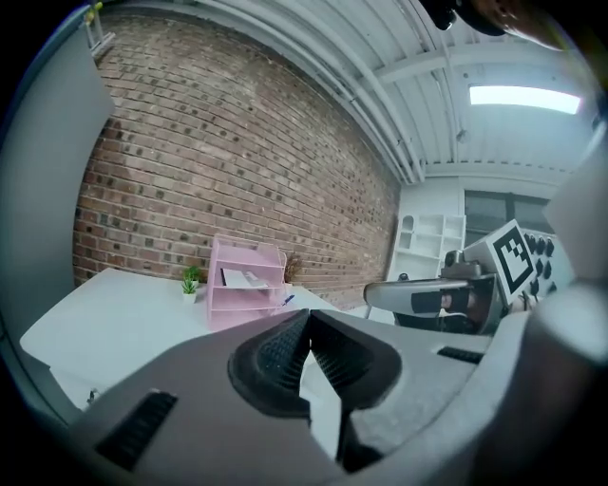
Input: What is the depth value of the organizer at pixel (245,293)? Roughly is fine.
Output: 20in
Input: At what distance from the camera does the spot at (335,144) appear? Roughly is fine.
Output: 45in
Input: Between the spot at (335,144) and the spot at (409,210), what's the distance? Roughly is fine.
Output: 75in
Input: The spot at (419,308) nearer to the lens than the spot at (332,233)? Yes or no?
Output: Yes
Input: Estimate the real-world distance between the organizer at pixel (245,293) and the spot at (211,327). Roughly is fine.
Output: 7in
Input: distance from camera to the spot at (248,288)? Roughly is fine.
Output: 16in
Input: is the spot at (211,327) nearer to camera compared to the spot at (367,139)
Yes or no?
Output: Yes
Input: What's the depth to the spot at (409,210)? Roughly is fine.
Output: 85in
